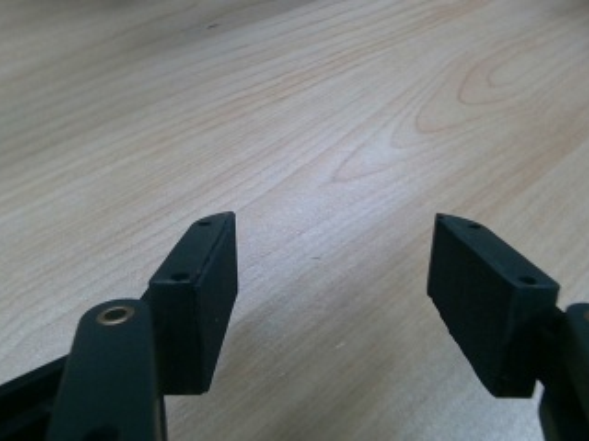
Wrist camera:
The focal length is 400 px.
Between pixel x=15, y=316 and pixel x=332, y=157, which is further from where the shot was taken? pixel x=332, y=157
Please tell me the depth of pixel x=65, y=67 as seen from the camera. roughly 0.174 metres
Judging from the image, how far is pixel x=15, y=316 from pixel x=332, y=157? roughly 0.118 metres
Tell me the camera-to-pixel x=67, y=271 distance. roughly 0.127 metres
